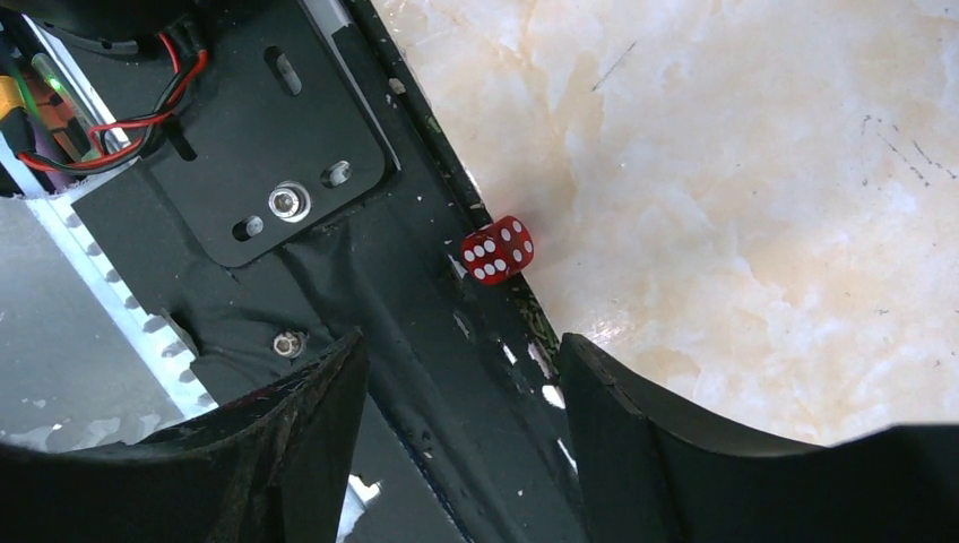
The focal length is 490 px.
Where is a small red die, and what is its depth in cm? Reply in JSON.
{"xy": [498, 246], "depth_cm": 15.5}
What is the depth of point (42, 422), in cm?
18.2
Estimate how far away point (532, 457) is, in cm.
18.7
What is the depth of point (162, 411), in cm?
18.2
